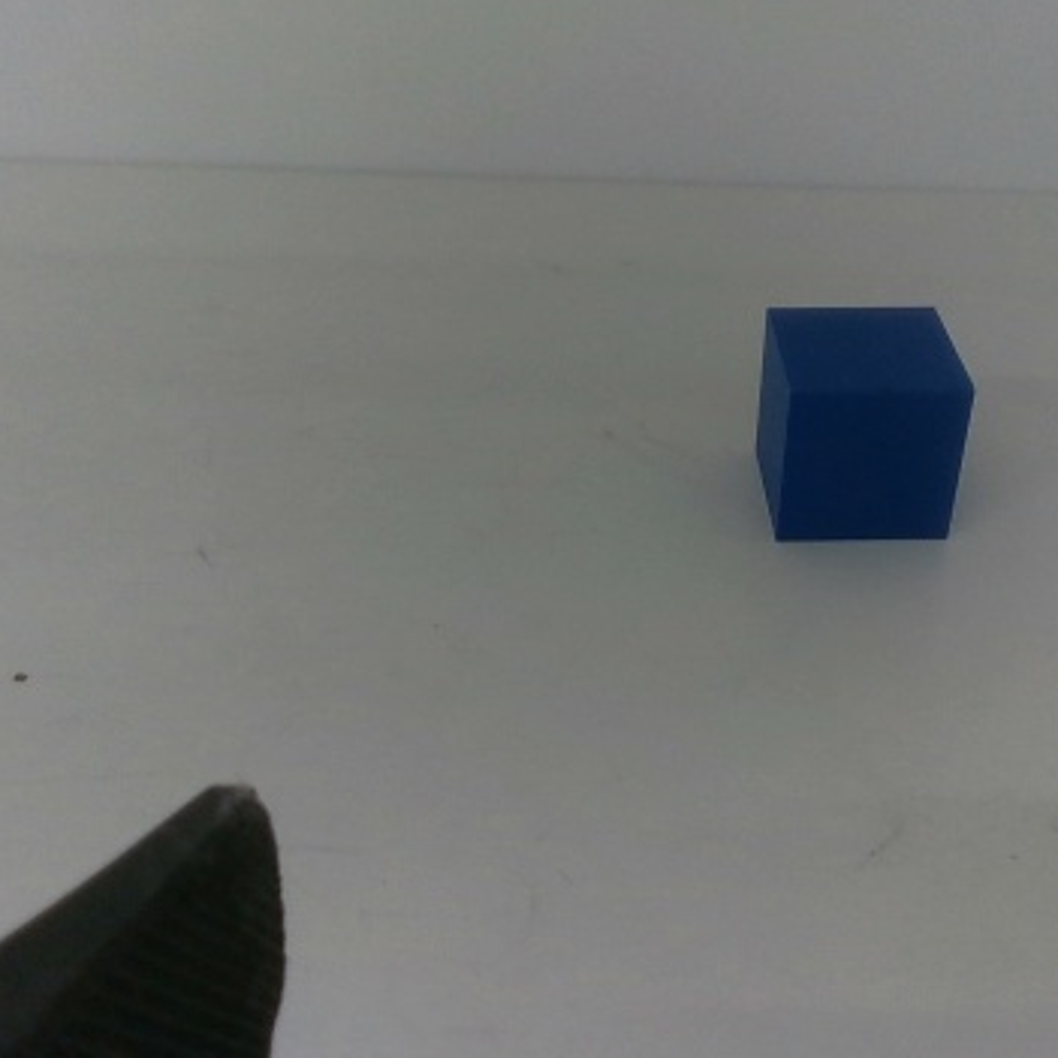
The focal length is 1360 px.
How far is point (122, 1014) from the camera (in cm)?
8.4
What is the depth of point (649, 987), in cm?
27.4
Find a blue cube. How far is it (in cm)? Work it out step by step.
Position in the image: (863, 420)
Opposite edges: (865, 308), (865, 538)
Span in pixels = 538 − 308 = 230 px
Actual span ≈ 6.8 cm
Depth = focal length × actual span / span in pixels = 1360 × 6.8 / 230 = 40.2 cm
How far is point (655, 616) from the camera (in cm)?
37.1
